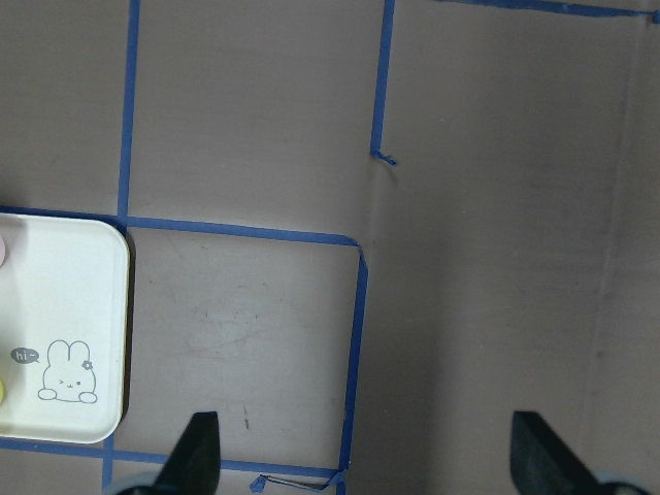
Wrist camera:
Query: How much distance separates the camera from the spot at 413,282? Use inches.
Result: 18.7
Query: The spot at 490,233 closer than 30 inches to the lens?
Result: Yep
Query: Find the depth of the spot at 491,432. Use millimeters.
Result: 487
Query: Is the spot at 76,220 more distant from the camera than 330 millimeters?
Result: Yep
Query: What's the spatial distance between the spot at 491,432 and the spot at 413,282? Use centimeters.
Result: 17.5
